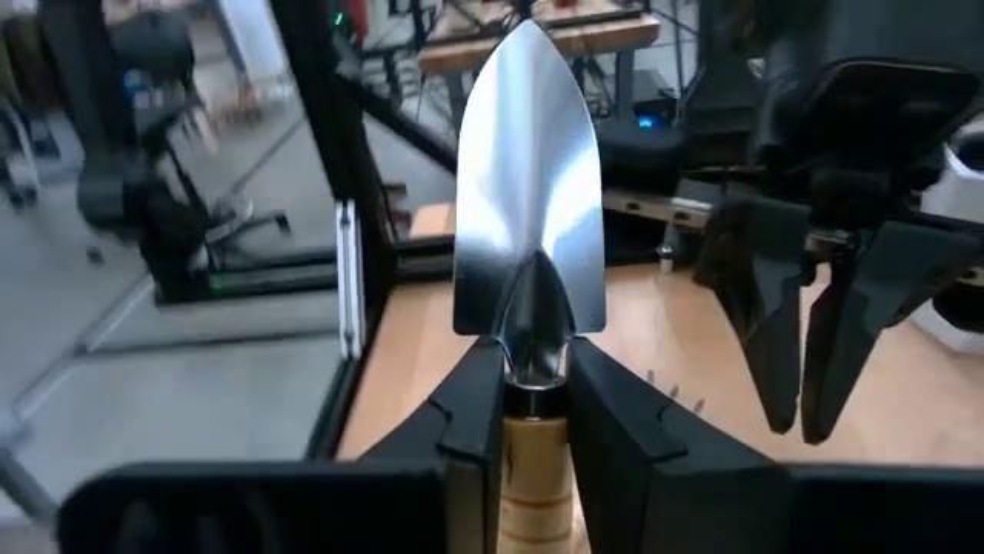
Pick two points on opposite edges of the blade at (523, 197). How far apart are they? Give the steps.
Actual size ≈ 3.2 cm
Edge pixels: (457, 197), (600, 197)
Size in the image = 600 - 457 = 143 px
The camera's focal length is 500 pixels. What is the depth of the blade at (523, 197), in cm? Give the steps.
Distance from the camera = focal length * actual size / size in the image = 500 * 3.2 / 143 = 11.2 cm
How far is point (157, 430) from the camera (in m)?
1.571
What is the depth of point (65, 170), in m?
2.357
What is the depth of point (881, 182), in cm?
17.7
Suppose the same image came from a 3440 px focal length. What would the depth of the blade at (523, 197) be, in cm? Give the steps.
Distance from the camera = focal length * actual size / size in the image = 3440 * 3.2 / 143 = 77.0 cm
